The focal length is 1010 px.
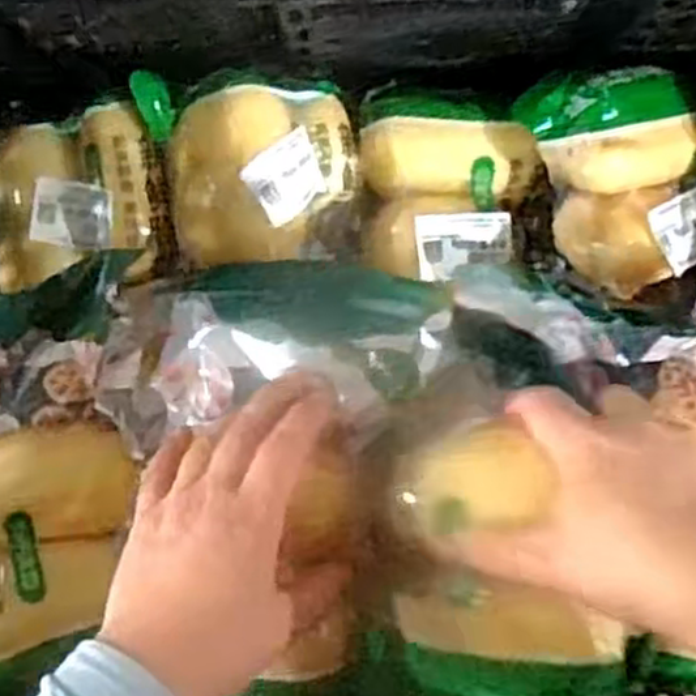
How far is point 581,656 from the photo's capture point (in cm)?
48.8

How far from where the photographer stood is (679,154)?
23.82 inches

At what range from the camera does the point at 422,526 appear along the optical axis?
487 millimetres

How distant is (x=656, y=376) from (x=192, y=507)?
0.894 ft

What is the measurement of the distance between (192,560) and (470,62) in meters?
0.347

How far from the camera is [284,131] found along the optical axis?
23.09 inches

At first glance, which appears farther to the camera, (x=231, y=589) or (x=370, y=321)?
(x=370, y=321)

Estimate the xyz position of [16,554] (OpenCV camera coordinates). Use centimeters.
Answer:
(-17.6, 10.8, 53.8)

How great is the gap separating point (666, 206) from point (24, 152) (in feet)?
1.287

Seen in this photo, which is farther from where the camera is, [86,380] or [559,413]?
[86,380]

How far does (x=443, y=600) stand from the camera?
494 millimetres

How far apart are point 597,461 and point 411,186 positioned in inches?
9.24

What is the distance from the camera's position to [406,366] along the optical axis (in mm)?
520

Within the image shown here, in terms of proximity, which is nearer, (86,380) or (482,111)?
(86,380)

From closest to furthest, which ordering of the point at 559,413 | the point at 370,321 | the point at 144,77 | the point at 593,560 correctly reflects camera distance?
the point at 593,560 < the point at 559,413 < the point at 370,321 < the point at 144,77

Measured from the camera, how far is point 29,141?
24.16 inches

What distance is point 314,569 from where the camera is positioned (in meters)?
0.503

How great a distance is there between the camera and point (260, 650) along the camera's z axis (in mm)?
441

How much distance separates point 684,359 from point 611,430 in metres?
0.134

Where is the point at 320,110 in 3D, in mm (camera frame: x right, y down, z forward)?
(-17, -148, 614)

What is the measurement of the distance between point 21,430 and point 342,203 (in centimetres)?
23.3

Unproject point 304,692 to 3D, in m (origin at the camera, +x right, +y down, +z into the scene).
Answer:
(-0.022, 0.171, 0.525)

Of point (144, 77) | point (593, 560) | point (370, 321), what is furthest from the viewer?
point (144, 77)
